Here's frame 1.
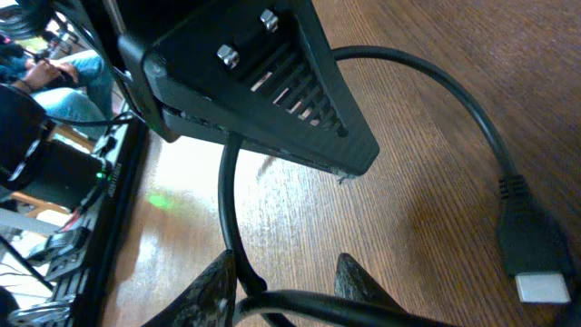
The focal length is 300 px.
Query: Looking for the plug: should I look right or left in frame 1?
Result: Right.
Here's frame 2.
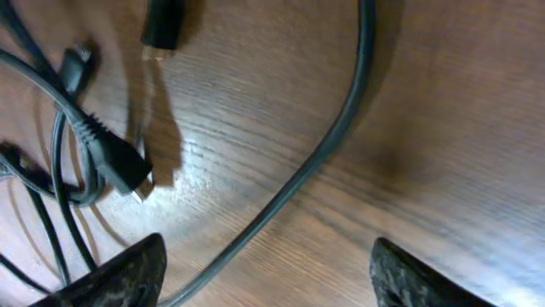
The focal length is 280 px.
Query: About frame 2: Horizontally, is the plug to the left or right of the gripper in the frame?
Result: Left.
